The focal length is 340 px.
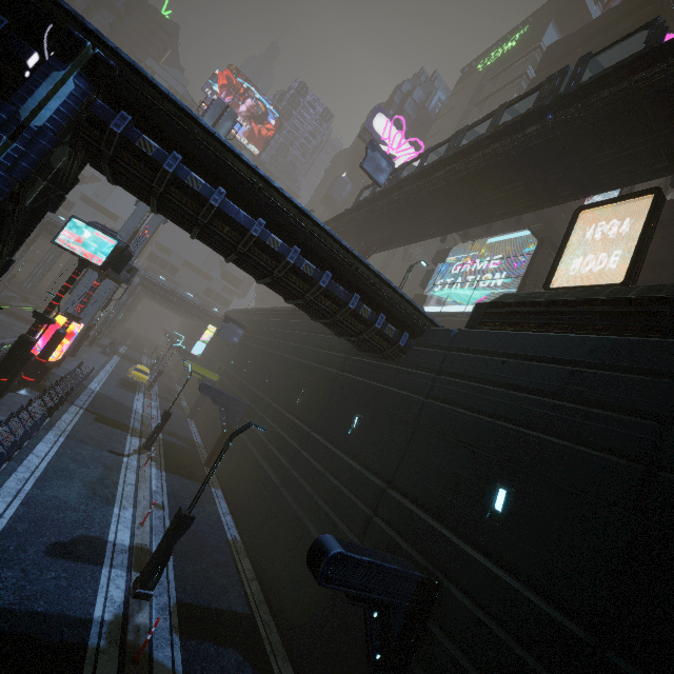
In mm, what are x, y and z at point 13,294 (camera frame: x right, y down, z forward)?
(-48557, -6395, 50531)

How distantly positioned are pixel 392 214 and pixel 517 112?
10134 mm

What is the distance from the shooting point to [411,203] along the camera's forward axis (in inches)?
981

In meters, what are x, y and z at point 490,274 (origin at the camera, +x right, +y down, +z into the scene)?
(12.50, -5.11, 27.48)

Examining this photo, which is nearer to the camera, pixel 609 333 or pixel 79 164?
pixel 609 333

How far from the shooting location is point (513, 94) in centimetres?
5041

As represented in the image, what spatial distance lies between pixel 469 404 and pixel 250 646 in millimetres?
9772

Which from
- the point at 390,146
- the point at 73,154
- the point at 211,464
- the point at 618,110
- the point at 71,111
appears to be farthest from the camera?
the point at 390,146

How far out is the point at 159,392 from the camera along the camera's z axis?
37906 millimetres

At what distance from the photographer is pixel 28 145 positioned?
24.8ft

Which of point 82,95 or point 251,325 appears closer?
point 82,95

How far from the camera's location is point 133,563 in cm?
1081

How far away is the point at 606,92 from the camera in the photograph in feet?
45.1

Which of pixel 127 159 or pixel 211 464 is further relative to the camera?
pixel 211 464

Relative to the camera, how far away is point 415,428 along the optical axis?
37.9 ft

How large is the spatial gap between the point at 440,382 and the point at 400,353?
2.70m

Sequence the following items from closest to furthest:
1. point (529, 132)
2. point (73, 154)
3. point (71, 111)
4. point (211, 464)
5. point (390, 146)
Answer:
point (71, 111) < point (73, 154) < point (529, 132) < point (211, 464) < point (390, 146)

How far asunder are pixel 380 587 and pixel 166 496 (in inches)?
511

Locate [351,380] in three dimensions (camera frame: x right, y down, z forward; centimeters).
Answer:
(66, 203, 1562)

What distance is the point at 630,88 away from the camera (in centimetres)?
1309

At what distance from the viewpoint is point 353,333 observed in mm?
12898

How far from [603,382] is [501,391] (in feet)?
7.80

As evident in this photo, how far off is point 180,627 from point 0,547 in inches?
206
